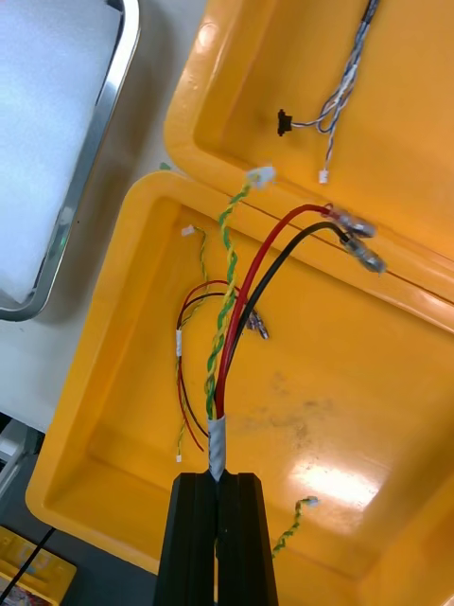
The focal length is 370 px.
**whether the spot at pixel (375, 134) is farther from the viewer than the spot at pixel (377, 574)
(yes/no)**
no

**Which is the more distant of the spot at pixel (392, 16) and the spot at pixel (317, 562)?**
spot at pixel (317, 562)

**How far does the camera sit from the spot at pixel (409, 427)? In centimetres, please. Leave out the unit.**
30.8

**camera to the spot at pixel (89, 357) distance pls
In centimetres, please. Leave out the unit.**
25.3

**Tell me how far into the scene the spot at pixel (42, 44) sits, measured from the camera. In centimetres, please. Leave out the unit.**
25.2

